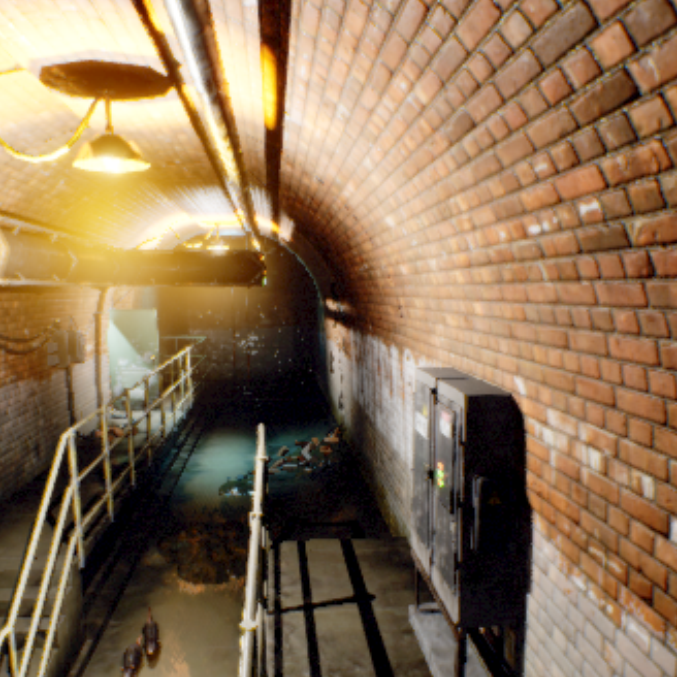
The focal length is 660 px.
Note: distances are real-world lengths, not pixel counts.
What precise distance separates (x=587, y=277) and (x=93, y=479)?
25.3ft

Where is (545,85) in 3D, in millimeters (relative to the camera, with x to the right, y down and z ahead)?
(575, -692, 2008)

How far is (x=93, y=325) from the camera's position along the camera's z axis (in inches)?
463

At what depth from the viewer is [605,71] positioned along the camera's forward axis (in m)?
1.74

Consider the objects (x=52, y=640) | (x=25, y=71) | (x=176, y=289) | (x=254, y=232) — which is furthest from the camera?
(x=176, y=289)

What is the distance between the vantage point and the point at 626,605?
2.37 meters

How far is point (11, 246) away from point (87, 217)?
3292mm

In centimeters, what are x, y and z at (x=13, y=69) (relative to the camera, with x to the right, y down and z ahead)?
(-203, -163, 422)

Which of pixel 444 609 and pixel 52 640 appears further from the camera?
pixel 52 640

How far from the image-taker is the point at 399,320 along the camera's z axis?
20.5 ft

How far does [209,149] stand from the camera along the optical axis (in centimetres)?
683

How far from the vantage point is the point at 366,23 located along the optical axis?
265cm

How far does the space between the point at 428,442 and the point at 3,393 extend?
5.82 metres

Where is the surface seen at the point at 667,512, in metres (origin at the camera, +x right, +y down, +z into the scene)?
(1.04, 0.57, 2.11)

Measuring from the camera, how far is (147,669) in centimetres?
571

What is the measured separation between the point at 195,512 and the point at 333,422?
174 inches

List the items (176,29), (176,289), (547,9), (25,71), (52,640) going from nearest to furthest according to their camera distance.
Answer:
1. (547,9)
2. (176,29)
3. (25,71)
4. (52,640)
5. (176,289)

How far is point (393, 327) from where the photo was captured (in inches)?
263

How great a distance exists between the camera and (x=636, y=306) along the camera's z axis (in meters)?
2.11

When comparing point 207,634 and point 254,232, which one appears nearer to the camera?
point 207,634

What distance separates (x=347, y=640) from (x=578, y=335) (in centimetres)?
301

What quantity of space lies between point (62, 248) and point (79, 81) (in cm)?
316

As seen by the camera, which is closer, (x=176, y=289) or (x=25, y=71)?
(x=25, y=71)
